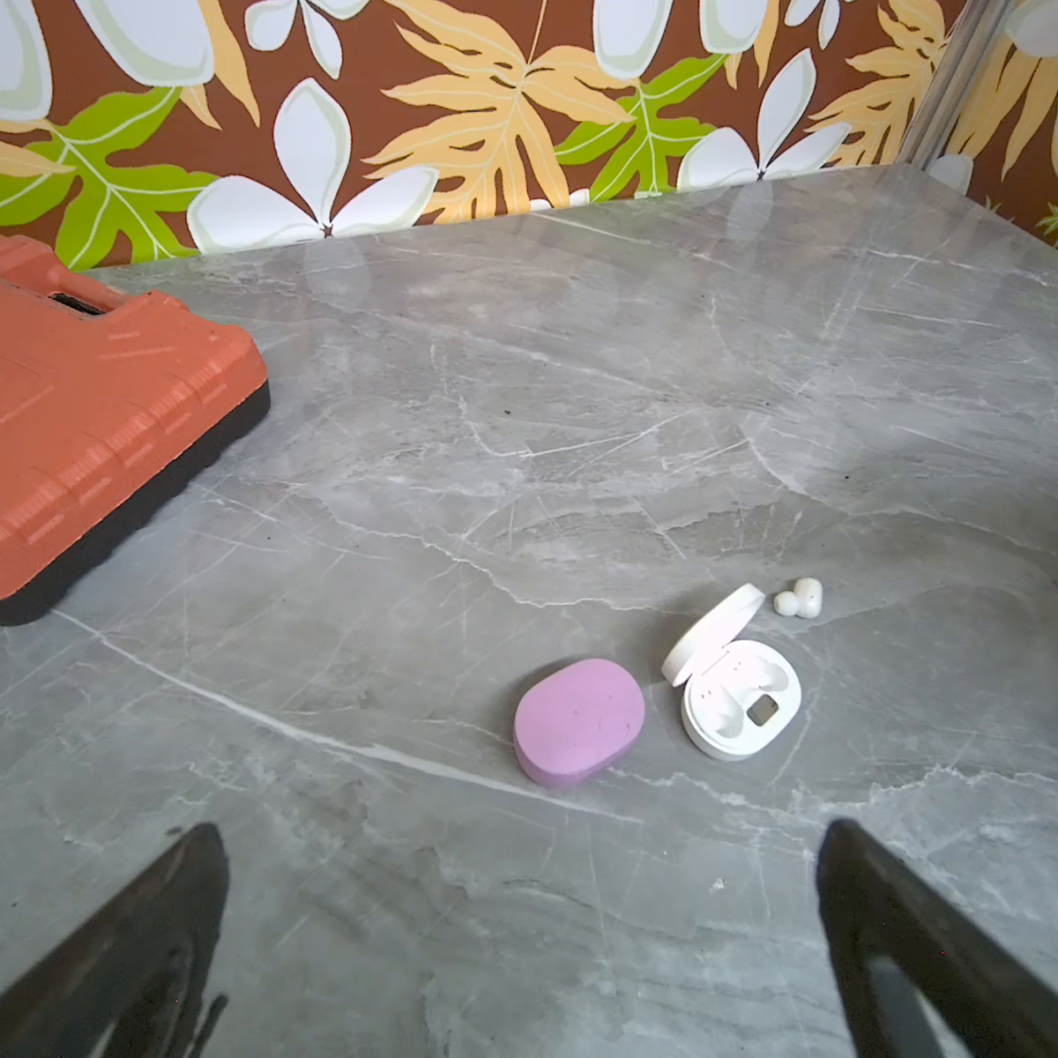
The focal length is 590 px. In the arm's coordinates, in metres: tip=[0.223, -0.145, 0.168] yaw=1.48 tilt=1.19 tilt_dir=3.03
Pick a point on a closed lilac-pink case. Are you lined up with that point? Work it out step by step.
Closed lilac-pink case: at (578, 721)
Where the gripper would land if it went straight down: (486, 987)
Offset right in the image ≈ 0.036 m
Offset up in the image ≈ 0.083 m
Image right, in the arm's axes = (cos(yaw), sin(yaw)) = (cos(1.48), sin(1.48)) = (0.091, 0.996)
Image up, in the arm's axes = (-sin(yaw), cos(yaw)) = (-0.996, 0.091)
Move = offset right × image right + offset up × image up = 0.036 × (0.091, 0.996) + 0.083 × (-0.996, 0.091) = (-0.079, 0.043) m
New position = tip + move = (0.223, -0.145) + (-0.079, 0.043) = (0.144, -0.102) m
Distance to move = √((-0.079)² + 0.043²) = 0.090 m
Lined up (within 0.02 m)? 0.090 ≥ 0.02, so no
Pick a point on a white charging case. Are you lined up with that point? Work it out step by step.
White charging case: at (740, 697)
Where the gripper would land if it went straight down: (486, 987)
Offset right in the image ≈ 0.112 m
Offset up in the image ≈ 0.098 m
Image right, in the arm's axes = (cos(yaw), sin(yaw)) = (cos(1.48), sin(1.48)) = (0.091, 0.996)
Image up, in the arm's axes = (-sin(yaw), cos(yaw)) = (-0.996, 0.091)
Move = offset right × image right + offset up × image up = 0.112 × (0.091, 0.996) + 0.098 × (-0.996, 0.091) = (-0.087, 0.120) m
New position = tip + move = (0.223, -0.145) + (-0.087, 0.120) = (0.136, -0.025) m
Distance to move = √((-0.087)² + 0.120²) = 0.148 m
Lined up (within 0.02 m)? 0.148 ≥ 0.02, so no
